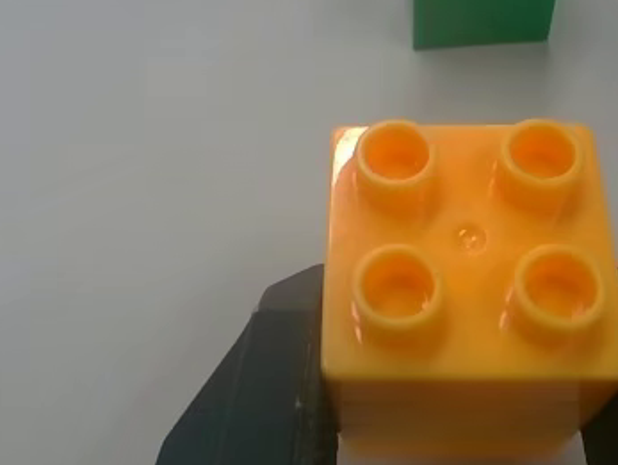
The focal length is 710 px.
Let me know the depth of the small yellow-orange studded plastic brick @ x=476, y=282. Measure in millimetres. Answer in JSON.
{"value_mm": 74}
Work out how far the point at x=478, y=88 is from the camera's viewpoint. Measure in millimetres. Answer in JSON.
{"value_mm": 140}
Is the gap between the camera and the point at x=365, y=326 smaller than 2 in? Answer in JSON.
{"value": false}
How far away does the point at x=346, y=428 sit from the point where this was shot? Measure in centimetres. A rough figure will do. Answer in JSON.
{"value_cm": 8}
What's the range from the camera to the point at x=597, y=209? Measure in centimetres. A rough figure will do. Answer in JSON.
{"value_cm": 8}
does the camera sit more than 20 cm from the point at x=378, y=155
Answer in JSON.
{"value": false}
